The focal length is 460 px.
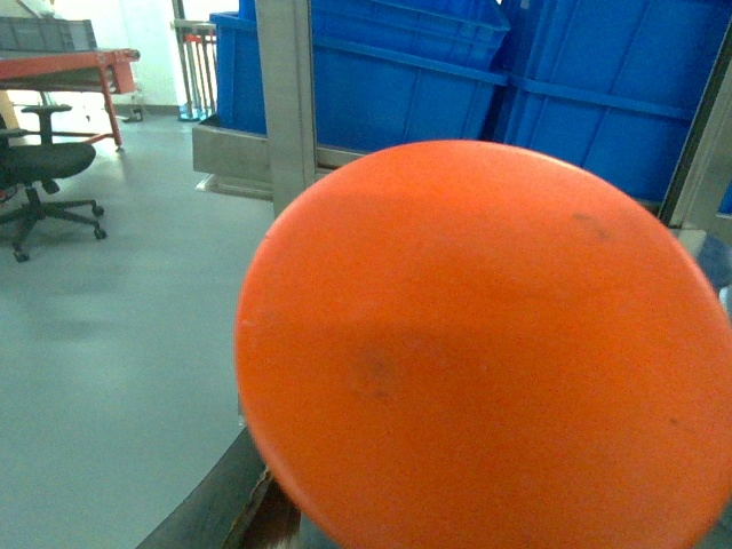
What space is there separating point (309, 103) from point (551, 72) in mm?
369

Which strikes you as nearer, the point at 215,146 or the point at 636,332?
the point at 636,332

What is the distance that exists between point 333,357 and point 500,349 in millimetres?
22

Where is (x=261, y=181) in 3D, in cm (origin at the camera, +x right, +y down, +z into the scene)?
(-17.6, -16.2, 72.8)

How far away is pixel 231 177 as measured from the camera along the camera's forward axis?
745 millimetres

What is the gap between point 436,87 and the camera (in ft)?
2.455

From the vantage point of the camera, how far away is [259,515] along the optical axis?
0.219 feet

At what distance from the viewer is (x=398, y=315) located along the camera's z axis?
63 mm

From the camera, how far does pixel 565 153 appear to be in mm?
749

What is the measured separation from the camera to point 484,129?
0.819m

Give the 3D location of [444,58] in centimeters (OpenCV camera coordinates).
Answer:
(11.5, -36.1, 73.3)

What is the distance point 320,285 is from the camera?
6.5cm

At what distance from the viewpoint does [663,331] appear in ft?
0.203

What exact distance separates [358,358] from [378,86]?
761 millimetres

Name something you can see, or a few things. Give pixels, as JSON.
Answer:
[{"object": "black office chair", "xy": [40, 172]}]

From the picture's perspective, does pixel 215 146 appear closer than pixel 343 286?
No

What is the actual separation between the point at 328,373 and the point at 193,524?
28mm

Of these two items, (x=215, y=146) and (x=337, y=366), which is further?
(x=215, y=146)
